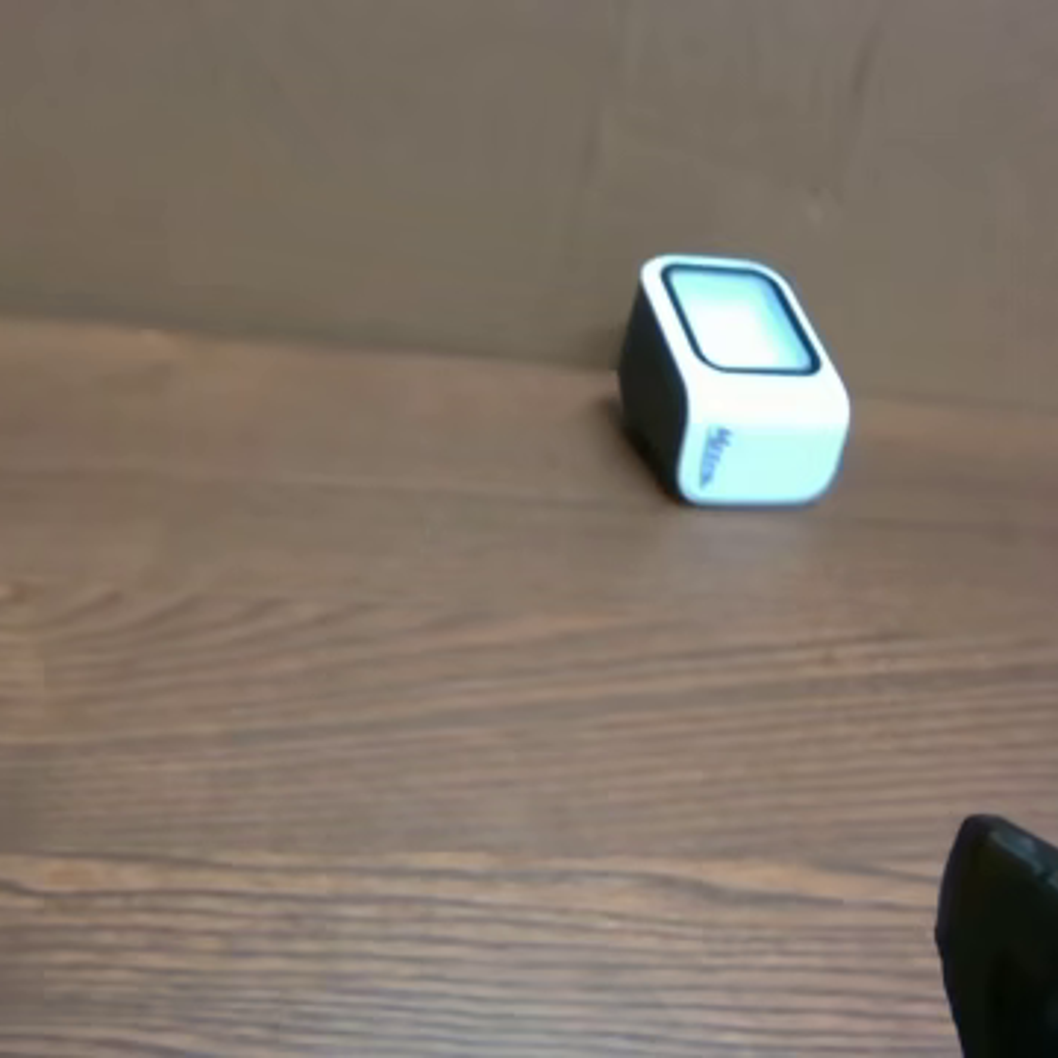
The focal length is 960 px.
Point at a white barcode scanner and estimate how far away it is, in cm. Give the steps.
Position in the image: (736, 407)
Edges: (618, 380), (839, 380)
Apparent span = 839 − 618 = 221 px
Real span ≈ 11.5 cm
Depth = focal length × real span / apparent span = 960 × 11.5 / 221 = 50.0 cm
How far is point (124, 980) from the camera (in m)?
0.24
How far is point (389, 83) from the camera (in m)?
0.52
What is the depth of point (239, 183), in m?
0.55
